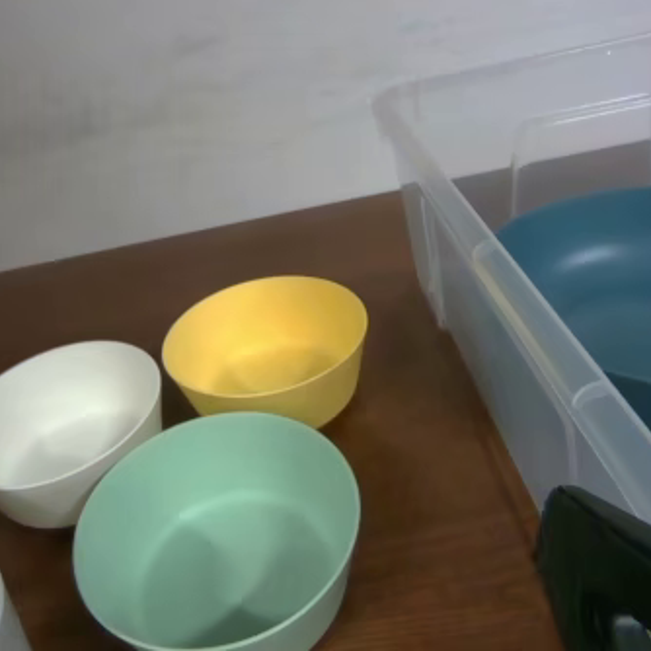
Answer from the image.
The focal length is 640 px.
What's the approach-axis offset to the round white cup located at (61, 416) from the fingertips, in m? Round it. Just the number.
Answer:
0.25
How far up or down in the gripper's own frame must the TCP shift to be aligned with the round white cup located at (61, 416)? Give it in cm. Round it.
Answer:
down by 16
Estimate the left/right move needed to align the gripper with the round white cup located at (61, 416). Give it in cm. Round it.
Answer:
left by 11
